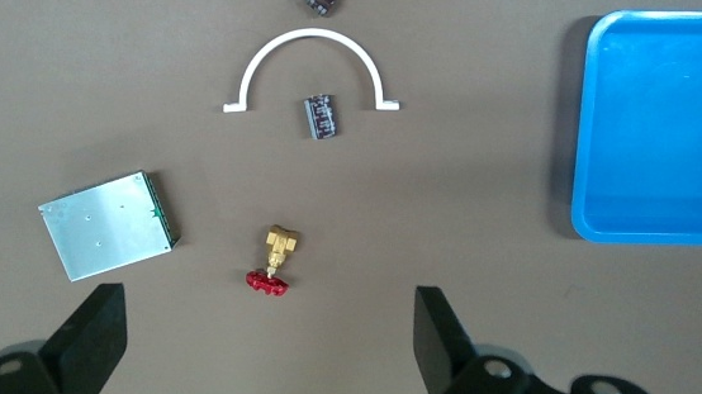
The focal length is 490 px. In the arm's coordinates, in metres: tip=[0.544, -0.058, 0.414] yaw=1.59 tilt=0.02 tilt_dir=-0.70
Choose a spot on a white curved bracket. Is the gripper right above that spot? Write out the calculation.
White curved bracket: pixel (385, 105)
Where the gripper would land: (298, 142)
Offset right in the picture: about 0.100 m
Offset up in the picture: about 0.043 m
Picture right, in the arm's axes = (cos(yaw), sin(yaw)) = (cos(1.59), sin(1.59)) = (-0.019, 1.000)
Picture up, in the arm's axes = (-sin(yaw), cos(yaw)) = (-1.000, -0.019)
Move = offset right * picture right + offset up * picture up = 0.100 * (-0.019, 1.000) + 0.043 * (-1.000, -0.019) = (-0.045, 0.099) m
Target = tip + move = (0.544, -0.058) + (-0.045, 0.099) = (0.499, 0.041) m
Length of the move = sqrt((-0.045)^2 + 0.099^2) = 0.109 m
Lined up (within 0.02 m)? 0.109 >= 0.02, so no
